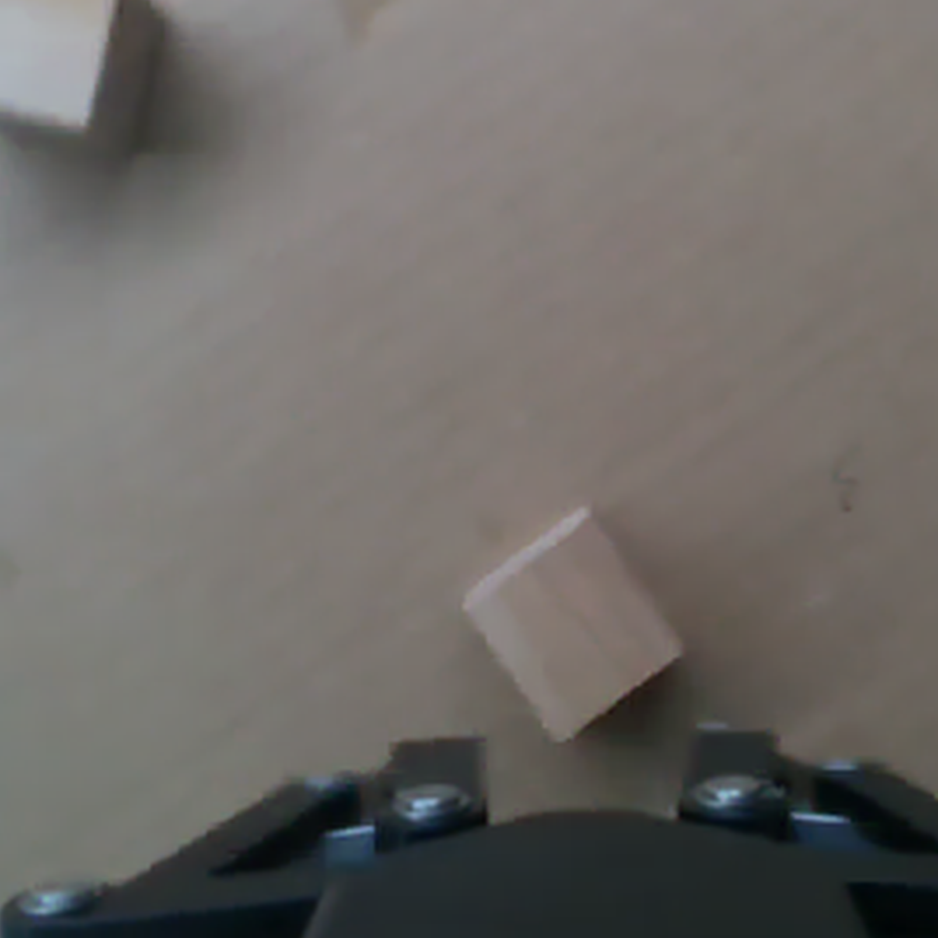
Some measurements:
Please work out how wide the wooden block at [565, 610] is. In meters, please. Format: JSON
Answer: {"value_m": 0.028}
